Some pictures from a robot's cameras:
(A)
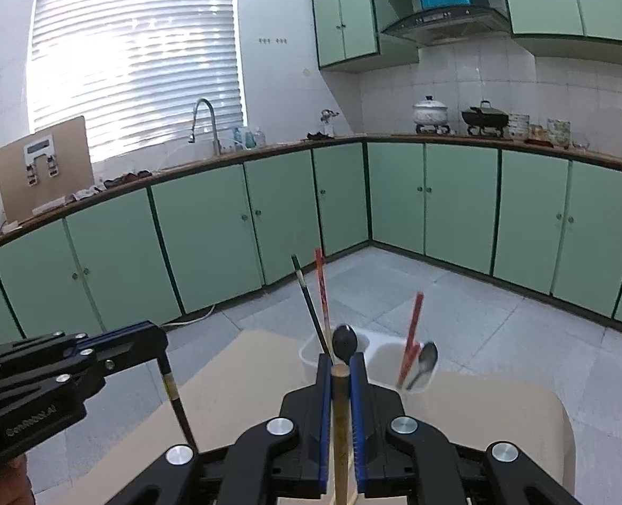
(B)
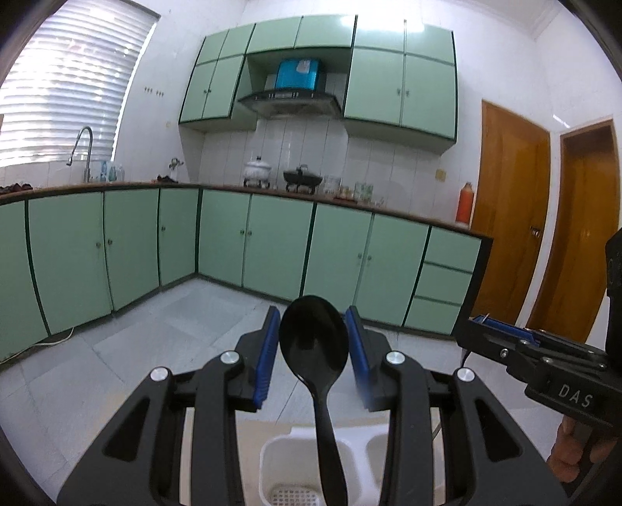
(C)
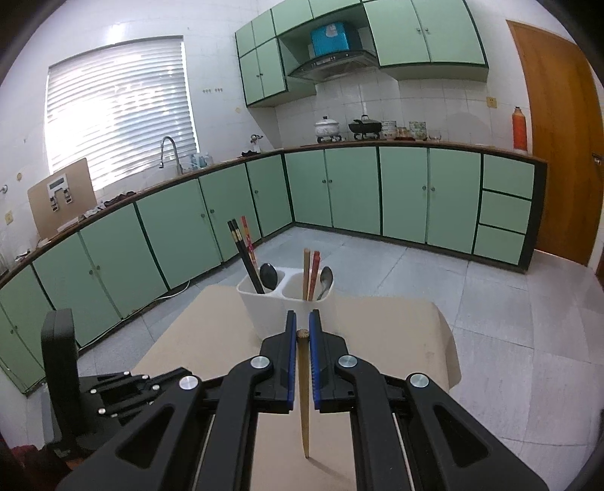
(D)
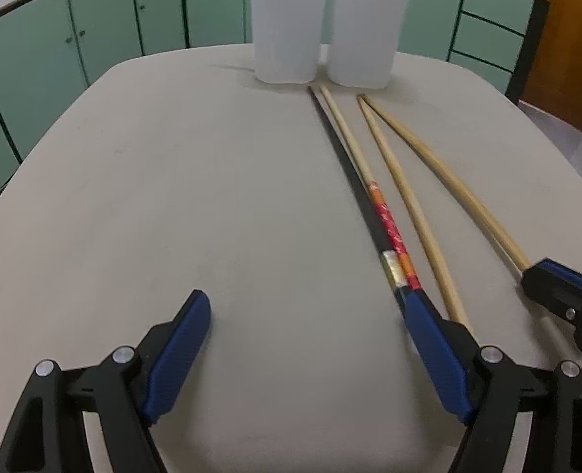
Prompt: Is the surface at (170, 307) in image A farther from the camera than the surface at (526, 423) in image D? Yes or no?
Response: yes

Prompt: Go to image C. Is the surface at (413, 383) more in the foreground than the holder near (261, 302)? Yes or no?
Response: yes

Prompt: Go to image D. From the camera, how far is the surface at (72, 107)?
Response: about 0.27 m

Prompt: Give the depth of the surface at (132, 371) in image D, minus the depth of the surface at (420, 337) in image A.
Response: -1.21 m

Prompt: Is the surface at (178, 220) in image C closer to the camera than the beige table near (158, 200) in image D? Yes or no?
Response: no

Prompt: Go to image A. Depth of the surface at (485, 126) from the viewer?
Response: about 1.54 m

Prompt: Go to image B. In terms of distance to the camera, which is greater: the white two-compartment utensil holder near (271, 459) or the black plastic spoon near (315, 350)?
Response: the white two-compartment utensil holder

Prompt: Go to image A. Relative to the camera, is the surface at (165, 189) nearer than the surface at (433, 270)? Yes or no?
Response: yes

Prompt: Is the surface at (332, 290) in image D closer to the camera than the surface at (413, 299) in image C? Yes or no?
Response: yes

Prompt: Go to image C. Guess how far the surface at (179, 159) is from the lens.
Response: about 1.73 m

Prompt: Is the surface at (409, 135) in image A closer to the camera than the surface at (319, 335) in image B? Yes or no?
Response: no

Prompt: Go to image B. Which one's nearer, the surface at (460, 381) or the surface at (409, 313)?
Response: the surface at (460, 381)

